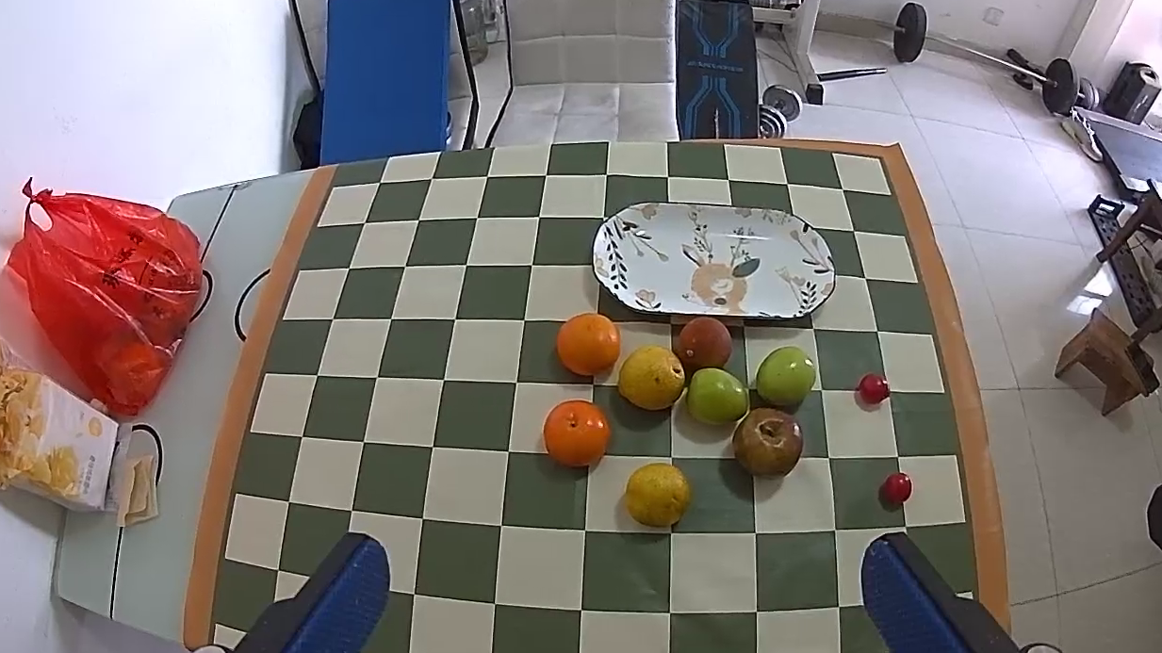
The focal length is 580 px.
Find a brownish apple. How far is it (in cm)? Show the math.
Location: (766, 442)
Endpoints: (768, 407), (768, 477)
Span in pixels = 477 − 407 = 70 px
Actual span ≈ 6.3 cm
Depth = focal length × actual span / span in pixels = 580 × 6.3 / 70 = 52.2 cm
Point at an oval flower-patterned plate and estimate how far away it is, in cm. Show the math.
Location: (618, 256)
Endpoints: (593, 254), (834, 269)
Span in pixels = √((834 − 593)² + (269 − 254)²) = 241 px
Actual span ≈ 27.3 cm
Depth = focal length × actual span / span in pixels = 580 × 27.3 / 241 = 65.7 cm
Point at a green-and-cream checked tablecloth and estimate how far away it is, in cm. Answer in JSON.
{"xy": [467, 577], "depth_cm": 48.8}
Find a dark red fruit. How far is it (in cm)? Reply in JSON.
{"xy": [705, 341], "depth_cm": 54.3}
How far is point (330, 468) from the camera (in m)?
0.534
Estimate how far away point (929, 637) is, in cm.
8.3
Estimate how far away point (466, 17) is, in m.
1.887
